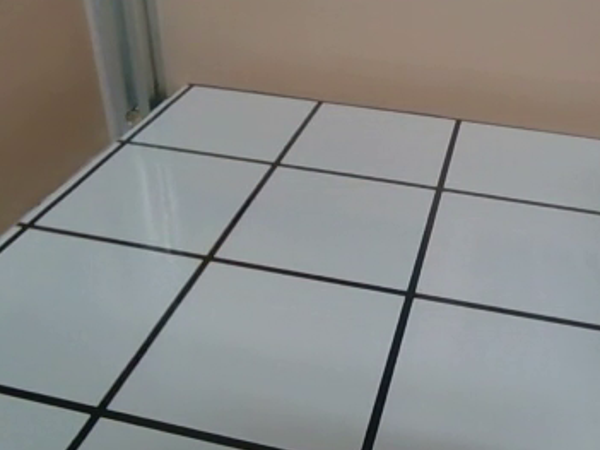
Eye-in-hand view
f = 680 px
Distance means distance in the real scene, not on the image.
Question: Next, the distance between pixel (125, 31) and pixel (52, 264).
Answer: Approximately 23.7 cm.

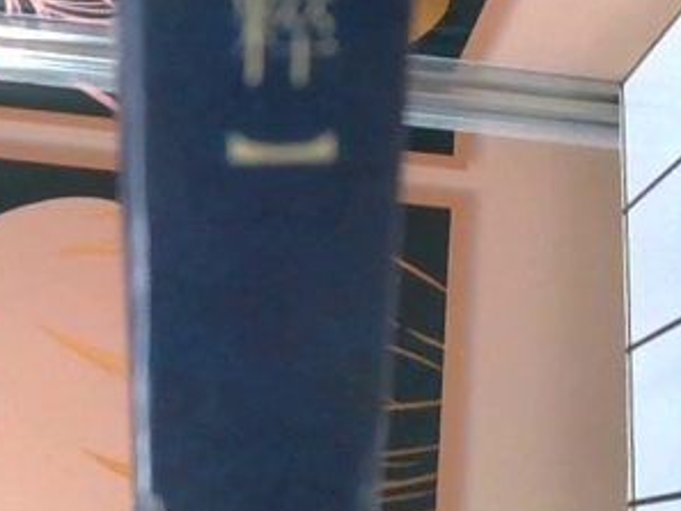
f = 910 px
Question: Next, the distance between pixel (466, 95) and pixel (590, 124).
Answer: Approximately 9.8 cm.

